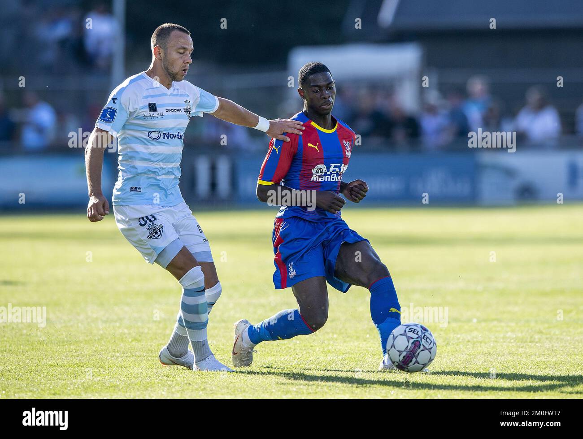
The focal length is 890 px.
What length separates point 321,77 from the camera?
6535 mm

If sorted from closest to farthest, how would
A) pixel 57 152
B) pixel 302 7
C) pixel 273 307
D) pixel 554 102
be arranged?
pixel 273 307 → pixel 57 152 → pixel 554 102 → pixel 302 7

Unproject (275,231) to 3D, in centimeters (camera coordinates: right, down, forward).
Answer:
(-12, 9, 676)

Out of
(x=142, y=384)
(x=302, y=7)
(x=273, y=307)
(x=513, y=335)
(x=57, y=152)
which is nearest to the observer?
(x=142, y=384)

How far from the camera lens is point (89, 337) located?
7.79m

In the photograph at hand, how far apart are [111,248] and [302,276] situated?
9.91 meters

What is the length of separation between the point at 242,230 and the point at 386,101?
33.2ft

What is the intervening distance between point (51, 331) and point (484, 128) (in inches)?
738

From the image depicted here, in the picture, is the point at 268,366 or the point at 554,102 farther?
the point at 554,102

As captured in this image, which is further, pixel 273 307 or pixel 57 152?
pixel 57 152

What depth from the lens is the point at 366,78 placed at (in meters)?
29.5

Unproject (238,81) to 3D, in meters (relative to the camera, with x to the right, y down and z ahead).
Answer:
(-1.65, -4.31, 27.83)

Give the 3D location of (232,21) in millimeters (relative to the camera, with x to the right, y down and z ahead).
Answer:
(-2712, -9115, 40875)

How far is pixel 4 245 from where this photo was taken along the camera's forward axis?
15.9 meters

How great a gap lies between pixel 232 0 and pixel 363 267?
37.3 meters

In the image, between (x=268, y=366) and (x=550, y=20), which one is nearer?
(x=268, y=366)

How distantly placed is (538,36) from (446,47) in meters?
3.40

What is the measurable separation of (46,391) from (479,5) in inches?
1159

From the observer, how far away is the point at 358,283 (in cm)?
650

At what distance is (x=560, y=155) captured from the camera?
24.1m

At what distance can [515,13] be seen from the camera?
106 ft

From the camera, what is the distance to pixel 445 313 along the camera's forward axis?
8.96 meters
